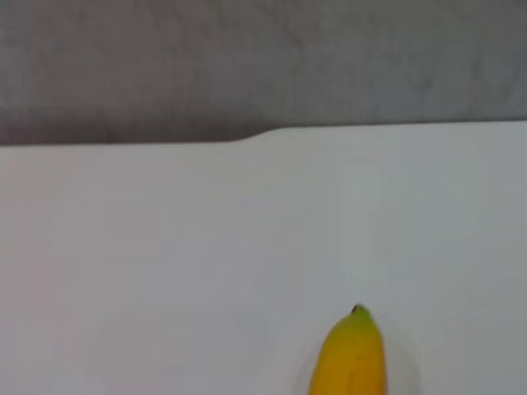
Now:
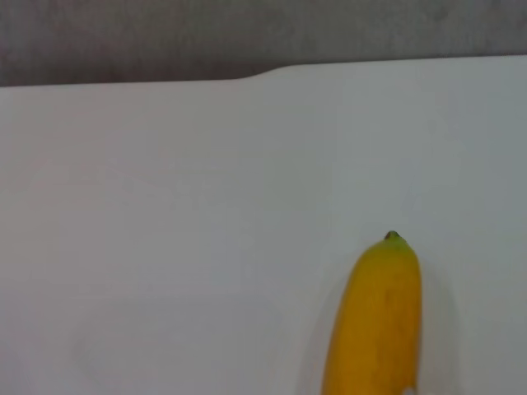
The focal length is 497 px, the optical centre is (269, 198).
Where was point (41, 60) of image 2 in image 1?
[41, 119]
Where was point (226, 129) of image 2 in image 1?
[218, 194]
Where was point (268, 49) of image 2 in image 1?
[260, 113]
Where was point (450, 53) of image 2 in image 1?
[435, 119]
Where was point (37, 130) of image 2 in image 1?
[35, 193]
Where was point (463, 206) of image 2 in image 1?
[446, 278]
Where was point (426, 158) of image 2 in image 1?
[411, 227]
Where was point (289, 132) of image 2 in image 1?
[279, 197]
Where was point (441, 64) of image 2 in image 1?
[427, 131]
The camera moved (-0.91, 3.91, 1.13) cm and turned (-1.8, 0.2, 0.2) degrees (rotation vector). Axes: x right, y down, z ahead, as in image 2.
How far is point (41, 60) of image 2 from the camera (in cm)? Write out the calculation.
In image 1: (41, 119)
Lens distortion: small
With the camera's turn undone = (41, 119) rotated by (1.8, -0.2, -0.2) degrees = (37, 104)
Parallax in y = 104 - 60 = 44 px
Pixels from centre = 104 - 198 = -94 px
Depth = (focal length × move down - pixels from centre × move ahead) / parallax = (497 × 3.91 - (-94) × 1.13) / 44 = (1943.27 - (-106.22)) / 44 = 2049.49 / 44 = 46.6 cm
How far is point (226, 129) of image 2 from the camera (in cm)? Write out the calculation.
In image 1: (218, 194)
Lens distortion: small
With the camera's turn undone = (218, 194) rotated by (1.8, -0.2, -0.2) degrees = (216, 179)
Parallax in y = 179 - 129 = 50 px
Pixels from centre = 179 - 198 = -19 px
Depth = (focal length × move down - pixels from centre × move ahead) / parallax = (497 × 3.91 - (-19) × 1.13) / 50 = (1943.27 - (-21.47)) / 50 = 1964.74 / 50 = 39.3 cm
